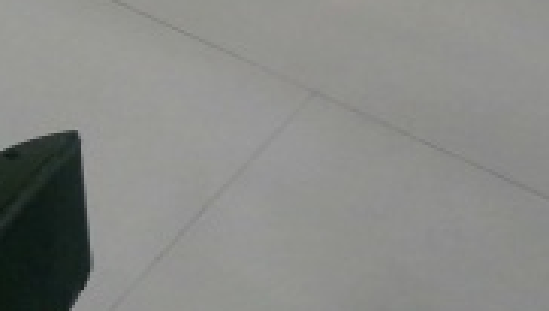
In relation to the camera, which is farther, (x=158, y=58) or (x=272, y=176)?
(x=158, y=58)

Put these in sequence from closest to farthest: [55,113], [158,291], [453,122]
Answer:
[158,291] → [453,122] → [55,113]

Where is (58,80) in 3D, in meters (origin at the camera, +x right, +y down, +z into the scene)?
(-0.069, -0.024, 0.209)

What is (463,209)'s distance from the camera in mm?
162

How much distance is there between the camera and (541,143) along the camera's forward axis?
0.561 ft

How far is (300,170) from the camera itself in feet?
0.575

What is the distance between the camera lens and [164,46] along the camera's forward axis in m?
0.213

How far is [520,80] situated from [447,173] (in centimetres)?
4.0

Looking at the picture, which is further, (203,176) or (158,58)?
(158,58)

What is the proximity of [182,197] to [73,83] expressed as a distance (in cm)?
6.1

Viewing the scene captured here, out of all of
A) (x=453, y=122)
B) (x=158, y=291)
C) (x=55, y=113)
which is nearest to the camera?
(x=158, y=291)

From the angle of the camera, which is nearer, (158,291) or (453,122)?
(158,291)

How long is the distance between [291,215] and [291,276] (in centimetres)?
1.7

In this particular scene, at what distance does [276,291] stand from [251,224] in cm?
1.9

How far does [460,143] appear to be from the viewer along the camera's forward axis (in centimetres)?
17.4

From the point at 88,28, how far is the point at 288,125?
8.4 cm

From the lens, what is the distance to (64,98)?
0.668ft

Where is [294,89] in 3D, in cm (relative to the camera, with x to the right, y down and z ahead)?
(0.6, -2.0, 19.4)

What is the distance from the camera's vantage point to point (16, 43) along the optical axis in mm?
222

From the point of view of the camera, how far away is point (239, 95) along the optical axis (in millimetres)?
195

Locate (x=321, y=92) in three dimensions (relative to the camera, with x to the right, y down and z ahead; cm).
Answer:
(1.4, -1.9, 19.2)

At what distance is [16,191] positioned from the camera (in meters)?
0.078

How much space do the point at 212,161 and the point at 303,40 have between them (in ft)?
0.171
